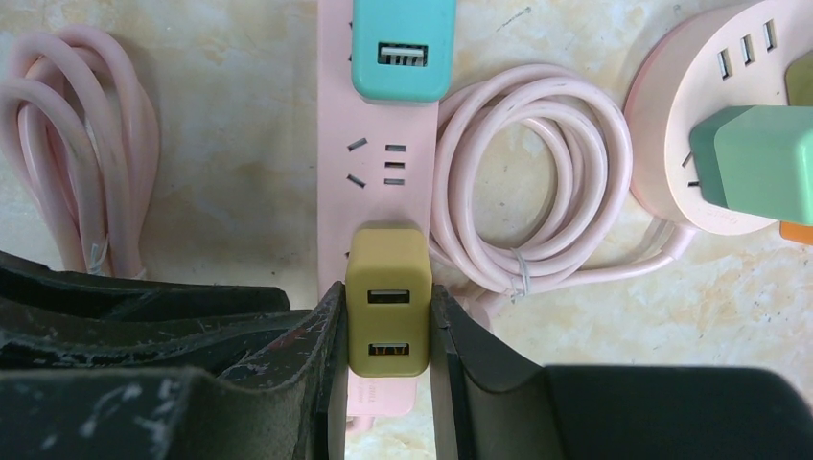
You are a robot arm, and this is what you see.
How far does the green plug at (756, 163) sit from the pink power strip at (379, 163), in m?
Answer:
It comes to 0.146 metres.
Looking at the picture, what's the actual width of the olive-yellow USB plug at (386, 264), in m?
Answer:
Roughly 0.025 metres.
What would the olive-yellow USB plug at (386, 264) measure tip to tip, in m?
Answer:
Maybe 0.047 metres.
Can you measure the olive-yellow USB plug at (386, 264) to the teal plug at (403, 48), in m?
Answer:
~0.059 metres
